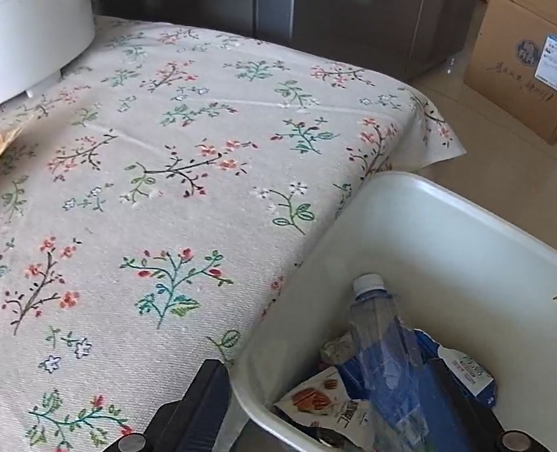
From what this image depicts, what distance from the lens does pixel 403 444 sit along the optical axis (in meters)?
0.31

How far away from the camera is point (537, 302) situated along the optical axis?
0.27 metres

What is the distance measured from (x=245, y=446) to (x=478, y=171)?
678mm

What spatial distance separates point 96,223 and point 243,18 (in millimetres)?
435

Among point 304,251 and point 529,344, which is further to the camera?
point 529,344

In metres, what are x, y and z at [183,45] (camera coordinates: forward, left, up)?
(0.363, 0.103, 0.190)

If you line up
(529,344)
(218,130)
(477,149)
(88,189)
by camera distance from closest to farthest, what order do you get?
(88,189) < (218,130) < (529,344) < (477,149)

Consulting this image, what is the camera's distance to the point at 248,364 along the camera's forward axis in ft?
0.64

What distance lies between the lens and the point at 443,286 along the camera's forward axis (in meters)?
0.34

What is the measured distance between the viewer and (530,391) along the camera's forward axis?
0.26 metres

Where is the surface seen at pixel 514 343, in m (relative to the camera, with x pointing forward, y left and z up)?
(0.308, -0.227, -0.110)

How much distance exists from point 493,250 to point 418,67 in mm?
743

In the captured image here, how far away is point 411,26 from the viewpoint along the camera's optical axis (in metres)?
0.72

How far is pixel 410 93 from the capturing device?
29.4cm

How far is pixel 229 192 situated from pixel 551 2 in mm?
965

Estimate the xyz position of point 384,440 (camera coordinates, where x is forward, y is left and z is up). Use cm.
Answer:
(31.3, -9.7, -20.3)

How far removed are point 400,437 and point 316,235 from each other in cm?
24.0

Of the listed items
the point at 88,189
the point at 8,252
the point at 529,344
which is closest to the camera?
the point at 8,252

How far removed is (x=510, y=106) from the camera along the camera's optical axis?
0.91 meters

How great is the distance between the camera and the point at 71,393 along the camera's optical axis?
13.8cm

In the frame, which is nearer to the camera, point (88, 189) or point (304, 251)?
point (304, 251)

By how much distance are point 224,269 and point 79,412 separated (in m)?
0.09

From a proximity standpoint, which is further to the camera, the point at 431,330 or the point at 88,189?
the point at 431,330
